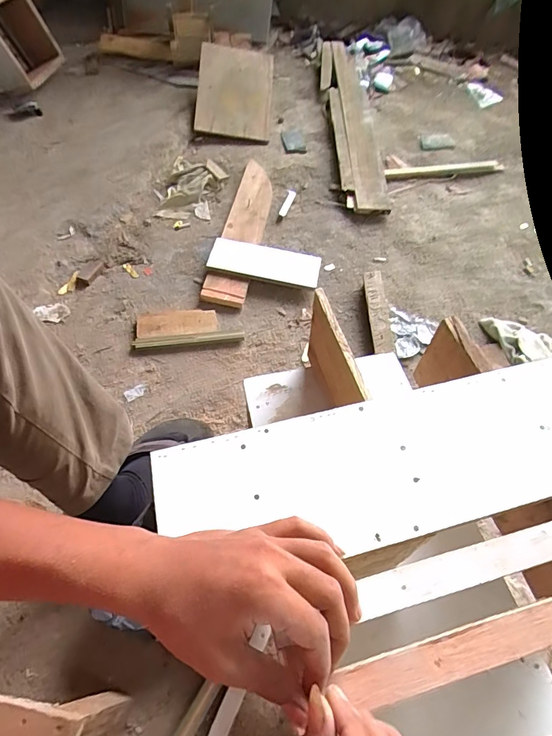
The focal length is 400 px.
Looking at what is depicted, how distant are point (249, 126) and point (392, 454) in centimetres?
130.2

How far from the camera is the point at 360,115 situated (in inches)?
54.78

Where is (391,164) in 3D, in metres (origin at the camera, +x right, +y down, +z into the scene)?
(0.370, -0.651, 1.295)

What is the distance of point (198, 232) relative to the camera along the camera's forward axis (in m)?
1.07

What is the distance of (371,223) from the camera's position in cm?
112.7

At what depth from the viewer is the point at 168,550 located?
0.26m

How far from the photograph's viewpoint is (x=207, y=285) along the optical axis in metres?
0.94

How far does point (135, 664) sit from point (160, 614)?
0.46m

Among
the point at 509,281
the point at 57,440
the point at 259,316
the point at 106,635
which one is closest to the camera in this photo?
the point at 57,440

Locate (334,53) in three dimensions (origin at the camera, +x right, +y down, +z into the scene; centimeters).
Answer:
(22.9, -122.7, 158.2)

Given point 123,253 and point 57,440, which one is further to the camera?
point 123,253

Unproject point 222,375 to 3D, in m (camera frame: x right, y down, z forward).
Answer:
(-0.112, 0.016, 0.839)

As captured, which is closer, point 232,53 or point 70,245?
point 70,245

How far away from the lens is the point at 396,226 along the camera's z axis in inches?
44.53

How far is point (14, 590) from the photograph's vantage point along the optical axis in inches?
9.62

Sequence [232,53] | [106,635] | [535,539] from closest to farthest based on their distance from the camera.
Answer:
[535,539], [106,635], [232,53]

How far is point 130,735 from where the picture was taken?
1.750 ft

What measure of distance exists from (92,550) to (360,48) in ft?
6.98

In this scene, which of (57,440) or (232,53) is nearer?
(57,440)

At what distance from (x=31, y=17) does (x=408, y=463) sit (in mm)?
1887

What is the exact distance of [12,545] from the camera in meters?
0.24

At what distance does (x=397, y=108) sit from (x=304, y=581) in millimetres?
1710

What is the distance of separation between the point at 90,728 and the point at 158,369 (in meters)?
0.56
